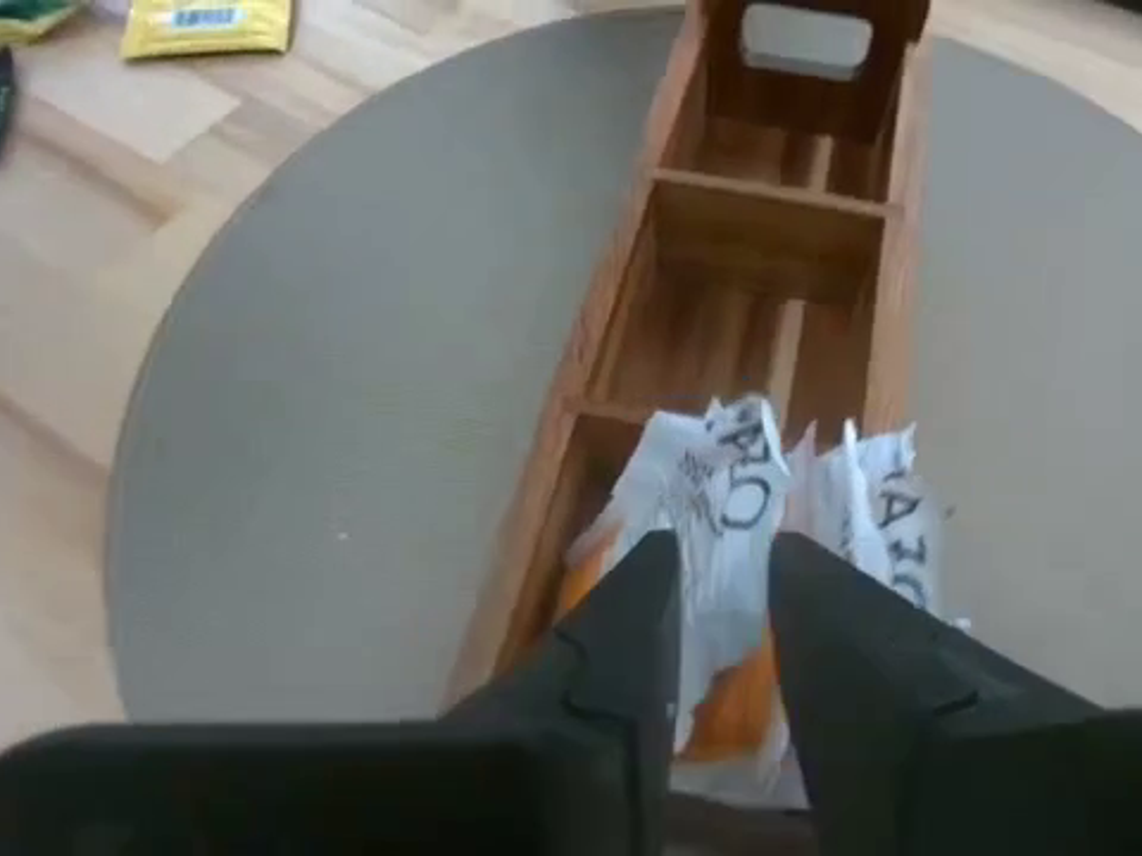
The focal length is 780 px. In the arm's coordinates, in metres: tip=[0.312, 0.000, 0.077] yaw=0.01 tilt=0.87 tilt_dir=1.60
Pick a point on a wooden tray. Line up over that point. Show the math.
Wooden tray: at (753, 281)
Going straight down, the gripper lands at: (729, 584)
Error right in the picture ~ 0.016 m
Error up in the picture ~ 0.119 m
Picture right, in the arm's axes = (cos(yaw), sin(yaw)) = (cos(0.01), sin(0.01)) = (1.000, 0.010)
Picture up, in the arm's axes = (-sin(yaw), cos(yaw)) = (-0.010, 1.000)
Move = error right * picture right + error up * picture up = 0.016 * (1.000, 0.010) + 0.119 * (-0.010, 1.000) = (0.015, 0.119) m
New position = tip + move = (0.312, 0.000) + (0.015, 0.119) = (0.327, 0.119) m
Distance to move = sqrt(0.015**2 + 0.119**2) = 0.120 m
Lined up already (within 0.02 m)? 0.120 >= 0.02, so no
